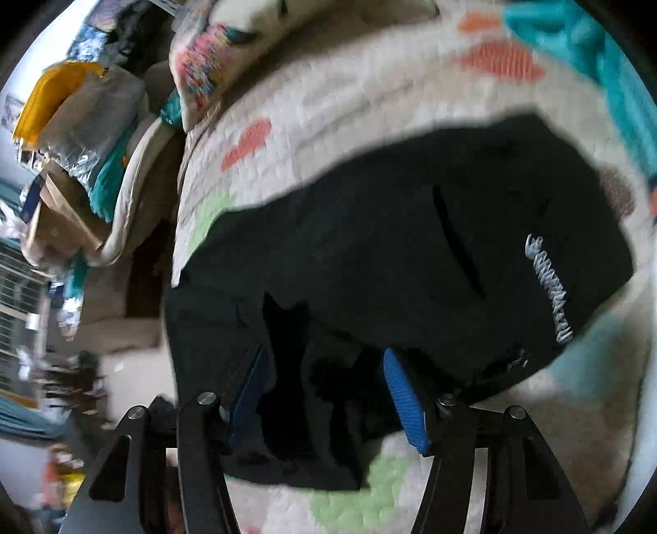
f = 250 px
For my depth test, please say which of the surface at (483, 292) and the surface at (308, 451) is the farther object.
Options: the surface at (483, 292) | the surface at (308, 451)
Answer: the surface at (308, 451)
Is the surface at (384, 117) more distant from the camera than 0.089 meters?
Options: No | Yes
Answer: Yes
Does the surface at (496, 258) sit beyond the 0.05 meters mark from the camera?
Options: No | Yes
Answer: Yes
Taking the surface at (362, 241) as the reference, how far behind it is the surface at (124, 255) in depth?
Options: 0.46 meters | 0.85 meters
Answer: 0.46 meters
I need to know if the surface at (189, 410) is closer than 0.03 meters to the camera.
Options: No | Yes
Answer: No
what is distance between the surface at (124, 255) and the surface at (384, 117)
Options: 0.80 meters | 0.17 meters | 1.73 meters | 0.37 meters
Answer: 0.80 meters
Estimate, in the real 3D scene, the distance from the surface at (496, 258) to the surface at (362, 241).
Options: 0.13 meters | 0.07 meters
Answer: 0.07 meters
